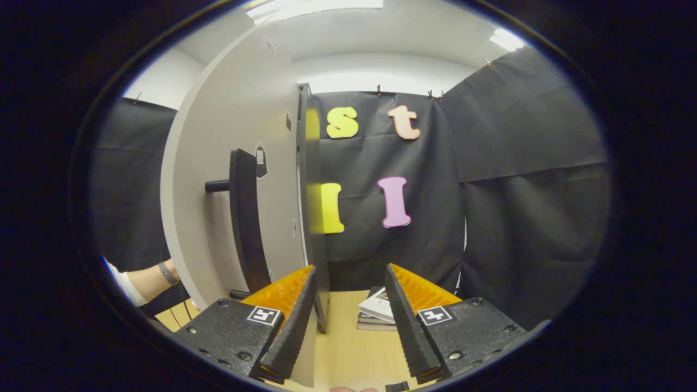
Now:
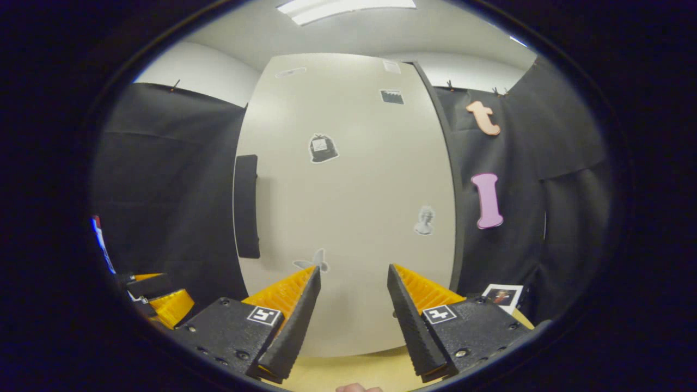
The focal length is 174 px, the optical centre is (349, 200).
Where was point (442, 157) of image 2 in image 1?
[292, 180]
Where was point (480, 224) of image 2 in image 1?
[385, 223]
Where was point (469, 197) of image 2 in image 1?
[376, 199]
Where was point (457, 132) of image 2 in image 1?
[372, 136]
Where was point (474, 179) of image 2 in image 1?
[380, 182]
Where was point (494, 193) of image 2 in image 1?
[401, 195]
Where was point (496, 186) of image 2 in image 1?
[404, 189]
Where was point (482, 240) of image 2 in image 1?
[388, 238]
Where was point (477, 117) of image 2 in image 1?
[397, 121]
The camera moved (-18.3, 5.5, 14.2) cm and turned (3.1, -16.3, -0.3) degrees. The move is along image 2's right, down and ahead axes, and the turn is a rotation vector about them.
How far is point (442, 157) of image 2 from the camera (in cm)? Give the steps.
In image 1: (292, 180)
Lens distortion: too large to triangulate
Depth by eye ≈ 27.0 cm
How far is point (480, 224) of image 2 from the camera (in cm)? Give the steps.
In image 1: (385, 223)
Lens distortion: too large to triangulate
Depth by eye ≈ 63.6 cm
